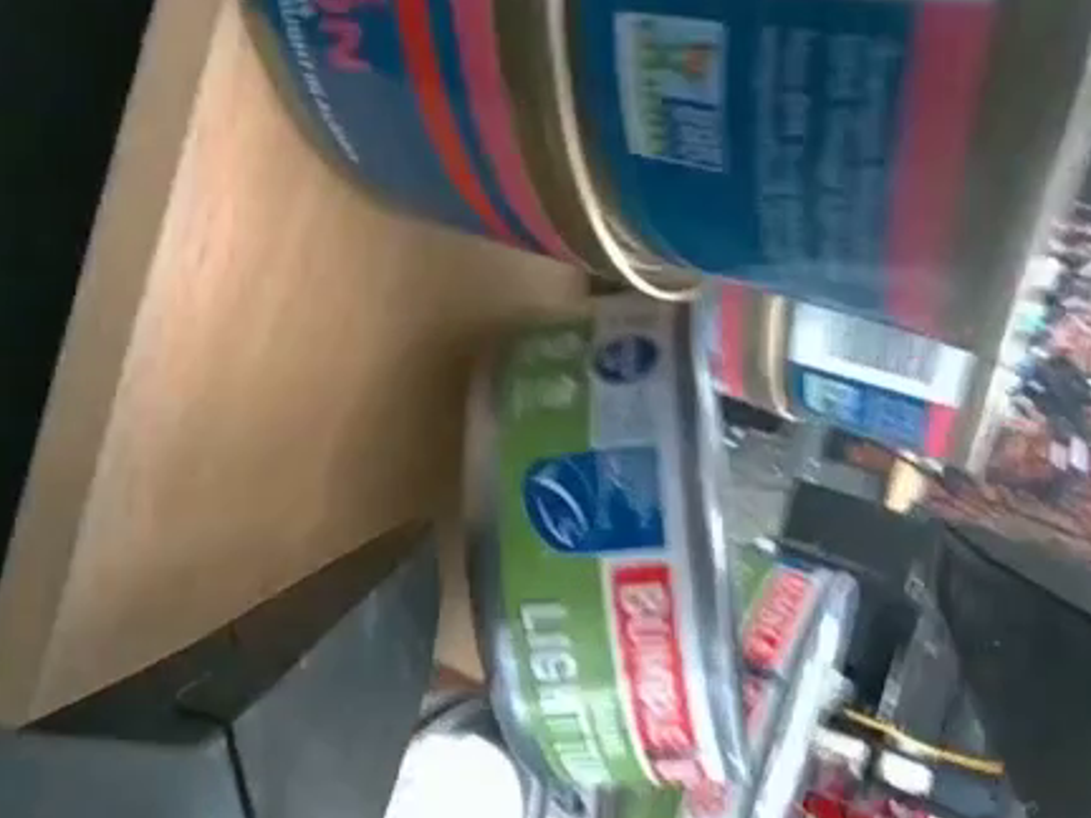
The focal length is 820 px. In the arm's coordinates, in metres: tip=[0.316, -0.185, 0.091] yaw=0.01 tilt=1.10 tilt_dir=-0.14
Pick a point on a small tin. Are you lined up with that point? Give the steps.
Small tin: at (614, 571)
Going straight down, the gripper lands at: (685, 547)
Offset right in the picture ~ -0.006 m
Offset up in the picture ~ -0.003 m
Picture right, in the arm's axes = (cos(yaw), sin(yaw)) = (cos(0.01), sin(0.01)) = (1.000, 0.010)
Picture up, in the arm's axes = (-sin(yaw), cos(yaw)) = (-0.010, 1.000)
Move = offset right * picture right + offset up * picture up = -0.006 * (1.000, 0.010) + (-0.003) * (-0.010, 1.000) = (-0.006, -0.003) m
Target = tip + move = (0.316, -0.185) + (-0.006, -0.003) = (0.310, -0.188) m
Distance to move = sqrt((-0.006)**2 + (-0.003)**2) = 0.007 m
Lined up (within 0.02 m)? 0.007 < 0.02, so yes
